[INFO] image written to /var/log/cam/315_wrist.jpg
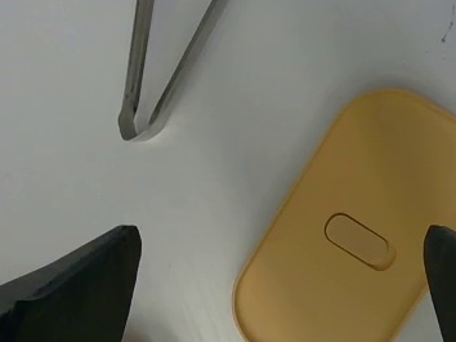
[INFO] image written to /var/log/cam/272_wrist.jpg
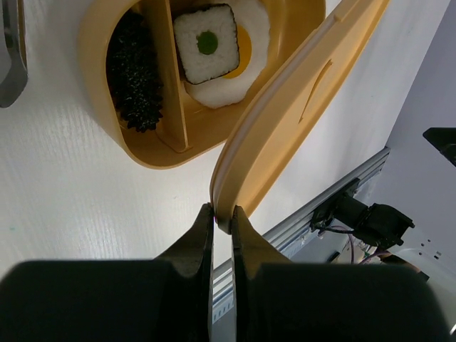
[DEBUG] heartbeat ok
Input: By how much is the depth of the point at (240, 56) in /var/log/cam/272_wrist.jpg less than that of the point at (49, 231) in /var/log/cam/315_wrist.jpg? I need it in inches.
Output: 6.3in
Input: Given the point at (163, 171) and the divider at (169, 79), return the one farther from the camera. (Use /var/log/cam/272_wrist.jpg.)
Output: the point at (163, 171)
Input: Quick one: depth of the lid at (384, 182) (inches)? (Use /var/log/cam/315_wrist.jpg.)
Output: 11.9in
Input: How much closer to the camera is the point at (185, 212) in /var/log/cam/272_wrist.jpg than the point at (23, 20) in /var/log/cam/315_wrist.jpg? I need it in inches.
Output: 3.8in
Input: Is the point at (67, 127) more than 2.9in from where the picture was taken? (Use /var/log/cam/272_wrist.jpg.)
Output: yes
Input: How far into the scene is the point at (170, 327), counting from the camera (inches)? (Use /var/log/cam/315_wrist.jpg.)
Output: 13.6in
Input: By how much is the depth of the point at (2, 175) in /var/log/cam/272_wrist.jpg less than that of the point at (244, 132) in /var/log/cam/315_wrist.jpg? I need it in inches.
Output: 7.0in
